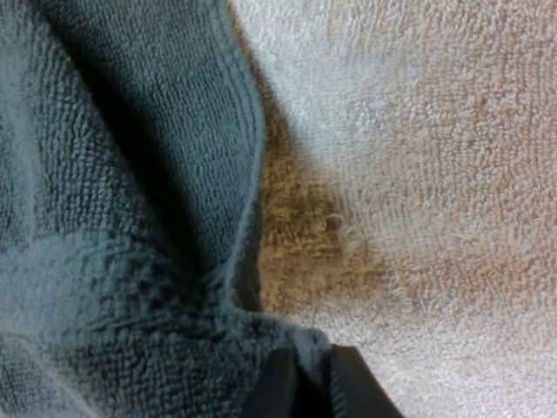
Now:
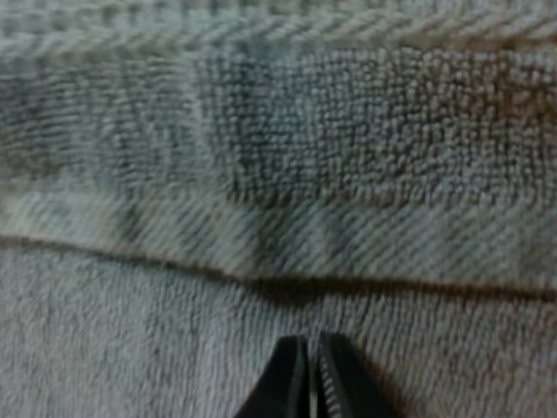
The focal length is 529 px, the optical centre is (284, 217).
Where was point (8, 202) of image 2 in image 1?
out of view
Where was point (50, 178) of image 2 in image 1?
out of view
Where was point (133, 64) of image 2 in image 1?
out of view
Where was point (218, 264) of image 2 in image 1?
out of view
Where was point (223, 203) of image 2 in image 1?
out of view
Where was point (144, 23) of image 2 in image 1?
out of view
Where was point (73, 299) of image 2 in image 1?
out of view
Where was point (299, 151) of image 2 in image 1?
out of view
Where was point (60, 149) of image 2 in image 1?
out of view
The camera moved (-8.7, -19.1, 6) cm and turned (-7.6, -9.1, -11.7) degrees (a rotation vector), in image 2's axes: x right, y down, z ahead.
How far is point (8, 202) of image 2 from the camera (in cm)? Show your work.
Same point in image 1: out of view, so can't triangulate
Depth ≈ 13.5 cm
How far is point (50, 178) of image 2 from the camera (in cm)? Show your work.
Same point in image 1: out of view, so can't triangulate
Depth ≈ 13.2 cm
